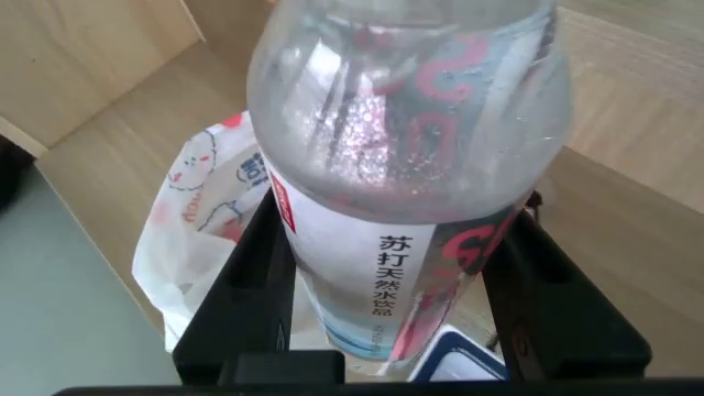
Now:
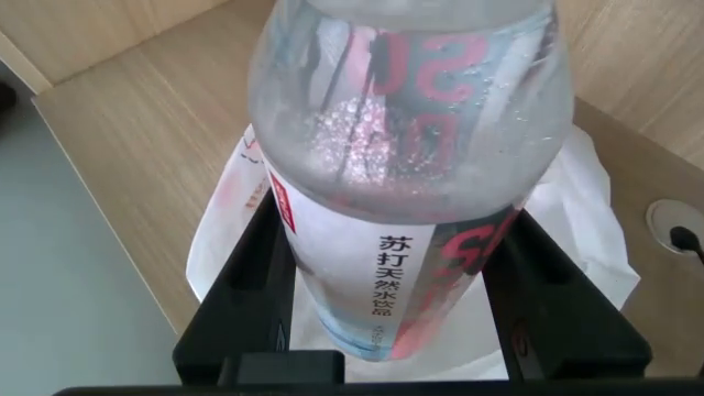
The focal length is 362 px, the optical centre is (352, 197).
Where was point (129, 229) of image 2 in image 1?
[111, 249]
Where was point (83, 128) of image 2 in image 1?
[72, 178]
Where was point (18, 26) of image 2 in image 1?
[16, 110]
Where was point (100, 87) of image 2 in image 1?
[83, 145]
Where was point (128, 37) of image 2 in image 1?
[100, 102]
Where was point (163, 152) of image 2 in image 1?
[133, 189]
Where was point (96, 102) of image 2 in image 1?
[80, 157]
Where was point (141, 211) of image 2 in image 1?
[119, 235]
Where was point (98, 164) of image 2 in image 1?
[86, 205]
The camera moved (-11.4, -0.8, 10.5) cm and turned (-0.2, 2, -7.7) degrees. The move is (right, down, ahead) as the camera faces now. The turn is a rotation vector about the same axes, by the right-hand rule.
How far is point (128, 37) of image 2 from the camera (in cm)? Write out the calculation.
Match in image 1: (100, 102)
Lens distortion: small
With the camera's turn undone = (100, 102) rotated by (0.2, -2, 7.7) degrees = (96, 64)
Parallax in x = 96 - 128 = -32 px
Pixels from centre = 96 - 352 = -256 px
Depth = (focal length * move right - pixels from centre * move ahead) / parallax = (362 * (-11.4) - (-256) * 10.5) / (-32) = (-4126.8 - (-2688)) / (-32) = -1438.8 / (-32) = 45.0 cm
